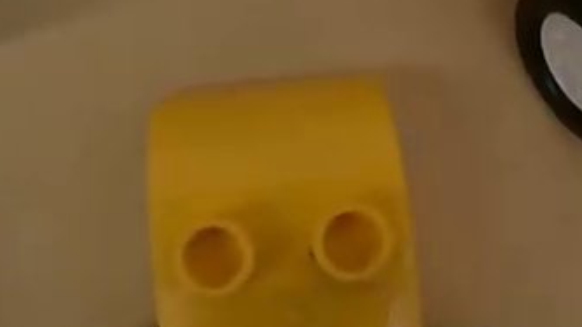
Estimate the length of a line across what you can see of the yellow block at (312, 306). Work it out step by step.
True size ≈ 3.1 cm
Opposite edges: (158, 323), (419, 295)
Size in pixels = √((419 - 158)² + (323 - 295)²) = 262 px
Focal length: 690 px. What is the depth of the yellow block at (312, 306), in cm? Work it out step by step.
Distance from the camera = focal length × true size / size in pixels = 690 × 3.1 / 262 = 8.2 cm
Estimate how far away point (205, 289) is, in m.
0.079
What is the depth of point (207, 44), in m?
0.108
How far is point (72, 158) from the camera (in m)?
0.106
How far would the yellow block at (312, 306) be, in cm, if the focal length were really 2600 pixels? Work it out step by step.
Distance from the camera = focal length × true size / size in pixels = 2600 × 3.1 / 262 = 30.8 cm
